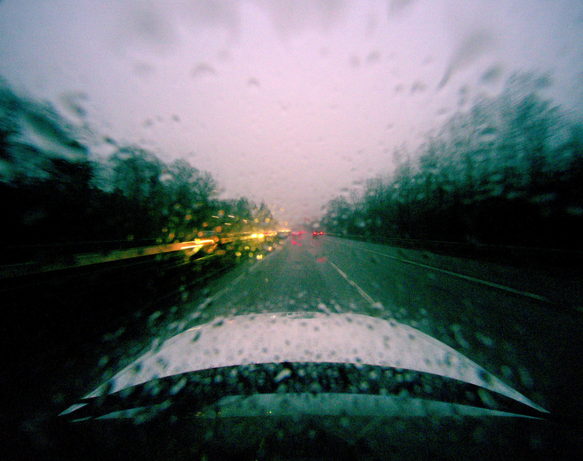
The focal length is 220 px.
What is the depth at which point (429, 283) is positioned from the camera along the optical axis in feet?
20.5

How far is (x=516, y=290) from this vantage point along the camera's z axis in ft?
17.8

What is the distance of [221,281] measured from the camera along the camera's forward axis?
677cm

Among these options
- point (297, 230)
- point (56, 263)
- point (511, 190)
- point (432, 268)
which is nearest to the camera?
point (56, 263)

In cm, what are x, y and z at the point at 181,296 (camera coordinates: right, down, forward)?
(-279, 162, 532)

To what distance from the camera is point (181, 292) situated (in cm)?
539

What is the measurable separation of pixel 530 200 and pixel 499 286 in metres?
32.6

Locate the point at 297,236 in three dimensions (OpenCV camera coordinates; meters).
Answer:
(0.37, 1.43, 46.22)

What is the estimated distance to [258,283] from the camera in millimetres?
6300

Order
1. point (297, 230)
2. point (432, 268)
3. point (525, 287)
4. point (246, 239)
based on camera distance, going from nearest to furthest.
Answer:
point (525, 287) < point (432, 268) < point (246, 239) < point (297, 230)

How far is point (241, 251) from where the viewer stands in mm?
13518

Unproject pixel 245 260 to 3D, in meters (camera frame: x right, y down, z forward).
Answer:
(-2.66, 1.64, 11.59)

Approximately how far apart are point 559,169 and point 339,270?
34015 millimetres

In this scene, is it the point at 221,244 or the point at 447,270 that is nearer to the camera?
the point at 447,270

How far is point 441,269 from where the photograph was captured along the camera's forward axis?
27.6 feet

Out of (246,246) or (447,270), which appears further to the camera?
(246,246)

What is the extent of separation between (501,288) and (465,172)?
51.9 metres

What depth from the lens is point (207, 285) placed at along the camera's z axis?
6414 millimetres

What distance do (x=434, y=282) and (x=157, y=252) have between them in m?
8.17

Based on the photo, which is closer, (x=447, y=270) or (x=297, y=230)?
(x=447, y=270)

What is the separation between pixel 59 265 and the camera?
379cm

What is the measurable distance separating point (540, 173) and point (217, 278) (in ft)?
197

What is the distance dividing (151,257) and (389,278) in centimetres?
722
